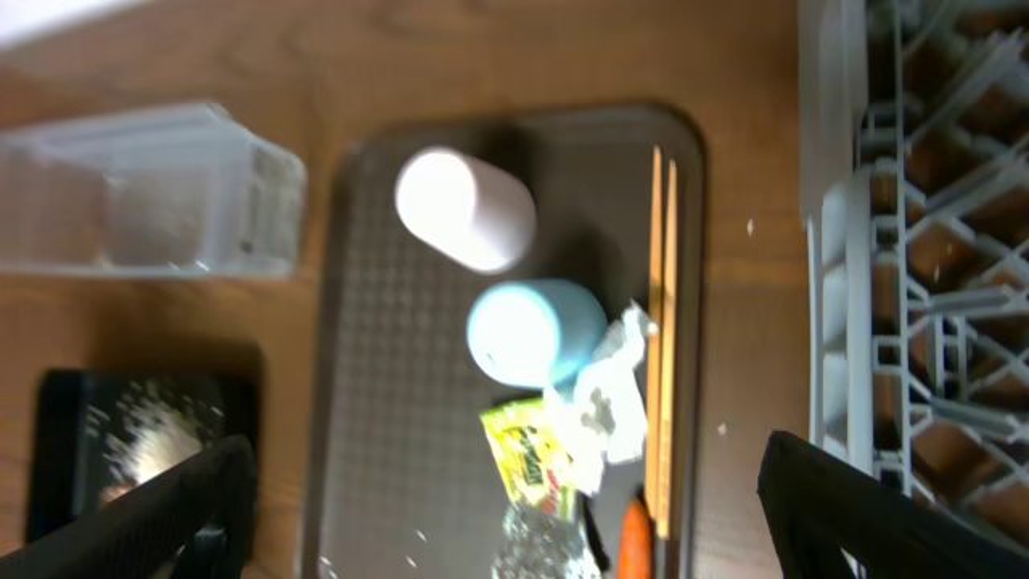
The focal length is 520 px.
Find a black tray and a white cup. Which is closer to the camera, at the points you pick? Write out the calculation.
Black tray: pixel (405, 505), depth ≈ 40.0 cm
White cup: pixel (467, 209), depth ≈ 31.3 cm
Depths: 31.3 < 40.0
Answer: white cup
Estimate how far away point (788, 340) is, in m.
0.32
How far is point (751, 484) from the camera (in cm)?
31.5
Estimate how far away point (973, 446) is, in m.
0.27
